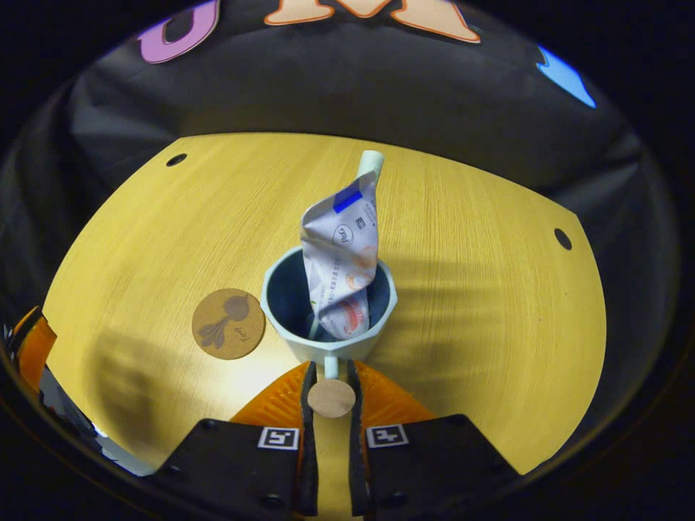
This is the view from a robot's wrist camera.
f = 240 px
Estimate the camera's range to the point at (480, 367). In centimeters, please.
16.8
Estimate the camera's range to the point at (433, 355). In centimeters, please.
17.6
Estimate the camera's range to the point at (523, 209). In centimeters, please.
30.3
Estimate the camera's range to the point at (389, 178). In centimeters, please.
30.9
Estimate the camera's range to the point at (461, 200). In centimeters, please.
29.5
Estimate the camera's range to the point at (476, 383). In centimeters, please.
15.9
